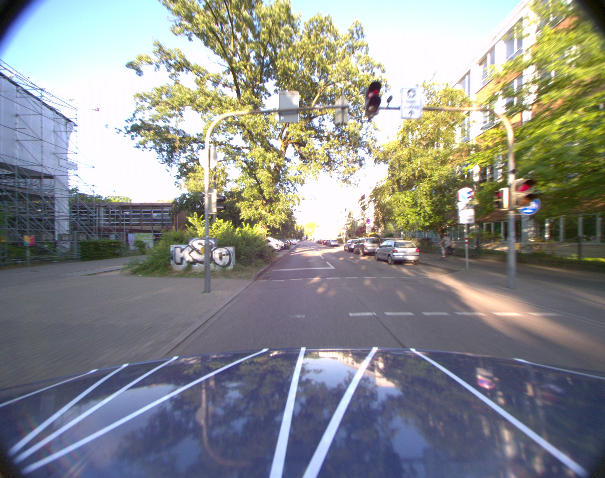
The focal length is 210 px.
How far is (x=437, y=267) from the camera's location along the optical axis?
13.7 metres

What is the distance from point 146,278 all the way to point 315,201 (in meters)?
12.0

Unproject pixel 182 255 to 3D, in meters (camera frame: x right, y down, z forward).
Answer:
(-5.25, 0.63, 9.18)

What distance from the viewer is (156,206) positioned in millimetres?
41026

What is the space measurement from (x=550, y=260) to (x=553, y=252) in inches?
16.6

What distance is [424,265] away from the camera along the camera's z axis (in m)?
14.8

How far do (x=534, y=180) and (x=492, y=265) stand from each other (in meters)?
8.20

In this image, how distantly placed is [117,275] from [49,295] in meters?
3.77

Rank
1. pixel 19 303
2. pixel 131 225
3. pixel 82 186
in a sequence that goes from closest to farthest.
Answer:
pixel 19 303
pixel 82 186
pixel 131 225

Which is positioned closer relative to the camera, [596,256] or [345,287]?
[345,287]

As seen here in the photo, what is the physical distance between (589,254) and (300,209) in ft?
55.8

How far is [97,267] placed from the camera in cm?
1138

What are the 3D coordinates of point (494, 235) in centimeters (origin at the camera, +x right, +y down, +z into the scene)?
(1562, -44, 1738)

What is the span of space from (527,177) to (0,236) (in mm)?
21893

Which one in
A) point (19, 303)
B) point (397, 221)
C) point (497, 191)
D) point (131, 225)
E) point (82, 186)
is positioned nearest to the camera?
point (19, 303)

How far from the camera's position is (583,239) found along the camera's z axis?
14.4 m

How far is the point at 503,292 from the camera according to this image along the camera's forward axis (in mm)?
7272

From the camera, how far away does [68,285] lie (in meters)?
7.43

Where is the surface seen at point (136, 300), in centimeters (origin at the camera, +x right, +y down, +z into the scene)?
(-468, 164, 593)

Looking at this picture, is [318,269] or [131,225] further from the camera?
[131,225]

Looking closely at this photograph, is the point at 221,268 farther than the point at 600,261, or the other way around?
the point at 600,261

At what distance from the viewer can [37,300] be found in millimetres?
5676

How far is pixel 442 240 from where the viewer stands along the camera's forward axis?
62.9ft
